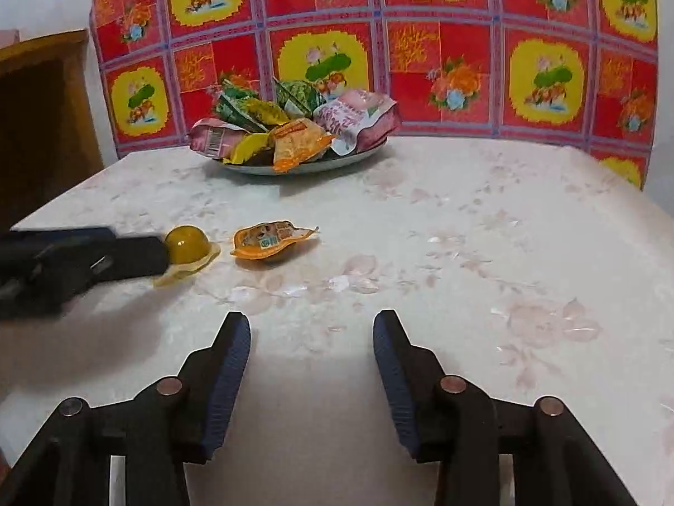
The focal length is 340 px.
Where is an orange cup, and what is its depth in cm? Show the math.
Position in the image: (269, 239)
Opposite edges: (234, 244), (312, 236)
Size in the image = √((312 - 234)² + (244 - 236)²) = 78 px
Physical size ≈ 4.2 cm
Depth = focal length · physical size / size in the image = 340 · 4.2 / 78 = 18.3 cm
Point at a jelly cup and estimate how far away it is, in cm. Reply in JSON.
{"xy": [187, 246], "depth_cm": 18.1}
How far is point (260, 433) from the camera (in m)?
0.097
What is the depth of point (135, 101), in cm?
46.9
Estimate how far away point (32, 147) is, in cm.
50.4
